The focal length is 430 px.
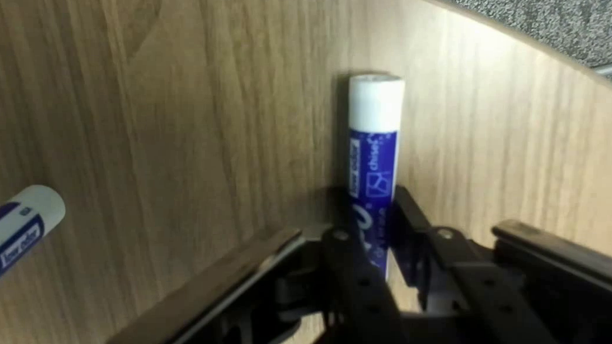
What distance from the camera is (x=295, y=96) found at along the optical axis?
15.8 centimetres

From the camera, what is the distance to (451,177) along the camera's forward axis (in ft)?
0.561

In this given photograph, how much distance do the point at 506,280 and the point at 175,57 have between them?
0.125 meters

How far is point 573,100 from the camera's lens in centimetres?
16.2

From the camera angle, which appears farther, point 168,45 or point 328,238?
point 168,45

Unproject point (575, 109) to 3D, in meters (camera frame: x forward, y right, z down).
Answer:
(0.163, 0.101, -0.024)

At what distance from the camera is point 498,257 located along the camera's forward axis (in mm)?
123

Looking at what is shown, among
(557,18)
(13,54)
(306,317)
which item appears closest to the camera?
(306,317)

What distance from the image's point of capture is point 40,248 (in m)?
0.174

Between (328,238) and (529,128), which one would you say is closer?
(328,238)

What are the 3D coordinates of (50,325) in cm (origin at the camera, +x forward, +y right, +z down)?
(18.6, -11.2, 6.7)

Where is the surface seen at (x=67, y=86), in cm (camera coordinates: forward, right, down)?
(15.3, -8.6, -3.1)

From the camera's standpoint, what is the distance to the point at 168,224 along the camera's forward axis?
0.173 metres

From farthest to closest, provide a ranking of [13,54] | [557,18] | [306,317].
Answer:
[557,18] > [13,54] > [306,317]

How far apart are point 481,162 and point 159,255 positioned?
5.32 inches

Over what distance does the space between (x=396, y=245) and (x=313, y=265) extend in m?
0.025

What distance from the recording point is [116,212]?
170 mm

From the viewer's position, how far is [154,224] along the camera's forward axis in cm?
17.3

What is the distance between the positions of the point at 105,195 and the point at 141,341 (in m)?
0.098

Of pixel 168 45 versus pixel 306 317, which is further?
pixel 168 45

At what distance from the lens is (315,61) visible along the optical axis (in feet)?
0.506

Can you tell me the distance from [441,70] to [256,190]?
8.2 cm

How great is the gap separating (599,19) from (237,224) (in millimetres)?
954
